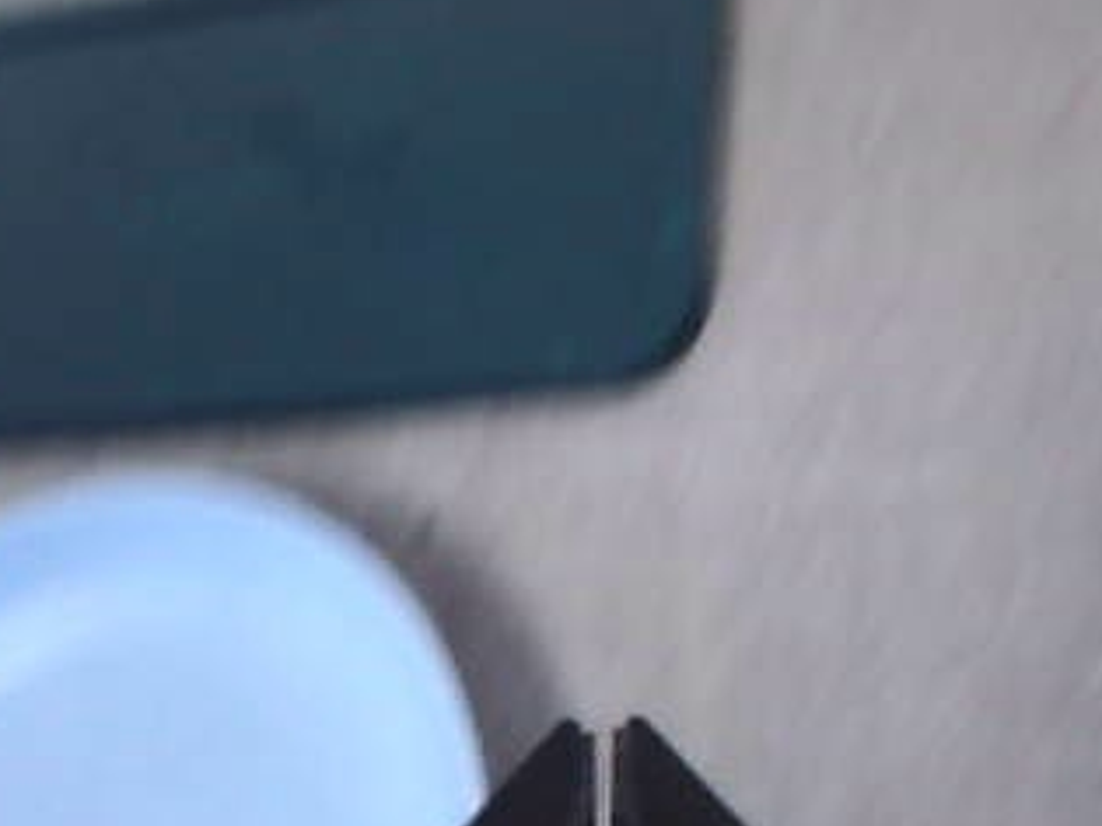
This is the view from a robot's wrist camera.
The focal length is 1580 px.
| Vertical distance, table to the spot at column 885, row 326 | 0.0 cm |
